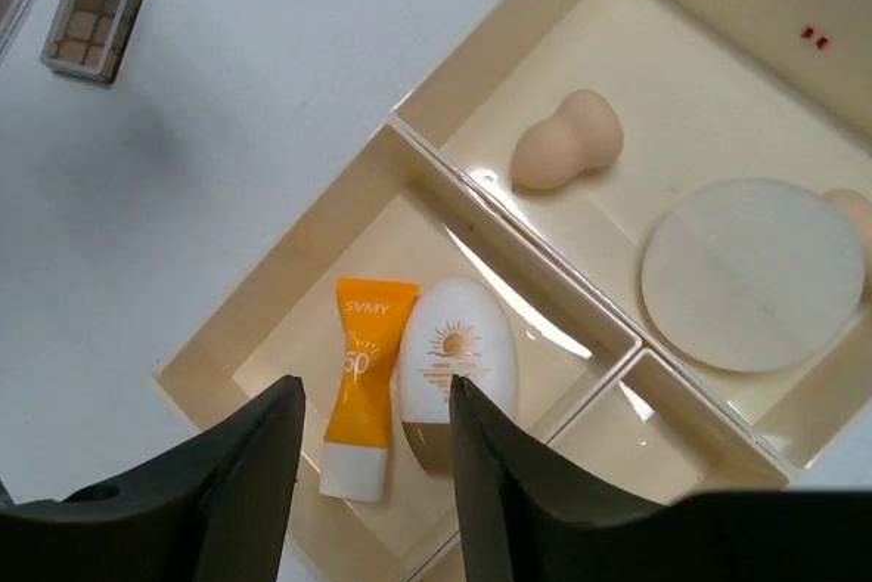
**Question:** How far ahead, along the approach direction, is the tube from the gripper fingers? Tell me briefly.
**Answer:** Roughly 2.9 inches ahead of the tips.

**Question:** L/R offset to the tube from the tips? Tell me briefly.
**Answer:** For the tube: 0.4 inches left.

